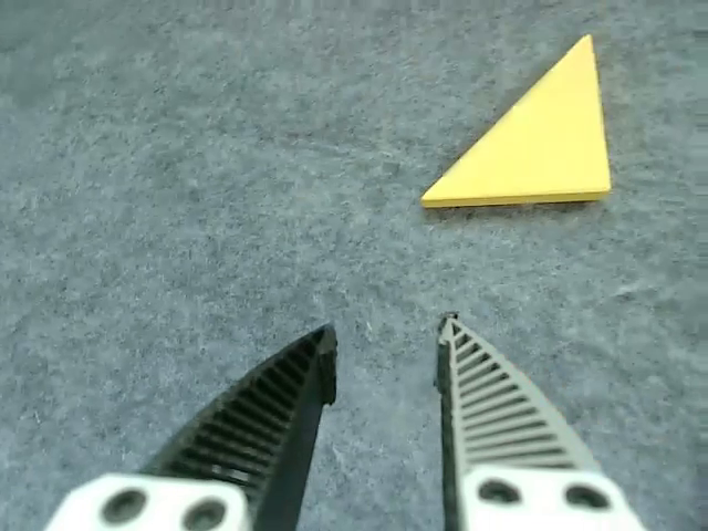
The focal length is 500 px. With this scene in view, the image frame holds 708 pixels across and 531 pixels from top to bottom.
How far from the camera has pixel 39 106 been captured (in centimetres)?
26.1

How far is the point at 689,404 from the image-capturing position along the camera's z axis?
160 millimetres

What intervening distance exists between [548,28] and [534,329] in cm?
12.9

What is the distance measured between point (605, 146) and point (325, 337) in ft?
0.43

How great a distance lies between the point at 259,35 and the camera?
0.800 ft

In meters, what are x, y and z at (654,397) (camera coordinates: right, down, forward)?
(0.097, 0.042, 0.162)

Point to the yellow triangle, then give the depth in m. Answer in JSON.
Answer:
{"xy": [537, 145], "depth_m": 0.188}

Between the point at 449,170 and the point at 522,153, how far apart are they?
2.7 cm

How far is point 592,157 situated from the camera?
0.18 meters

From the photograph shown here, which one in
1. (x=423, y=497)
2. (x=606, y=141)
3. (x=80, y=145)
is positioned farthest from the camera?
(x=80, y=145)

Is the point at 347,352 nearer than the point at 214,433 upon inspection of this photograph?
No

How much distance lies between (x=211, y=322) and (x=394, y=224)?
0.08 meters

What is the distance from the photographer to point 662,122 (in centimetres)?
18.9

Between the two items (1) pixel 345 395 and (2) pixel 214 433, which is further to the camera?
(1) pixel 345 395

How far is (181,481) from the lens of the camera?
80mm

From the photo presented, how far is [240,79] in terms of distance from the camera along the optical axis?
9.38 inches

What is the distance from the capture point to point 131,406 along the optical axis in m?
0.20

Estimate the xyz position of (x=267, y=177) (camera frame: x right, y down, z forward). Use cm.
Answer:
(-3.8, -3.9, 21.8)
